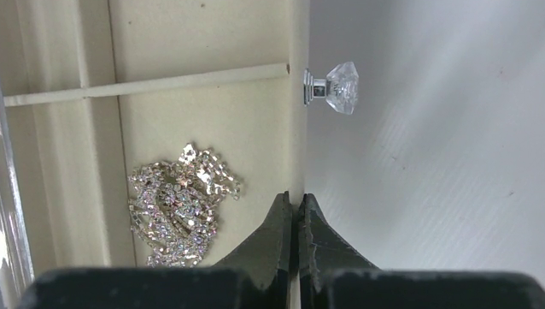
Quick one: point (57, 126) nearer the lens than point (536, 94)? Reply YES or NO.
YES
Quick one: point (383, 105) nearer the lens than point (108, 258)? Reply YES or NO.
NO
Quick one: point (429, 100) nearer the lens than point (108, 148)? Reply YES or NO.
NO
distance from camera to point (72, 189)? Give it in inches.
About 6.6 inches
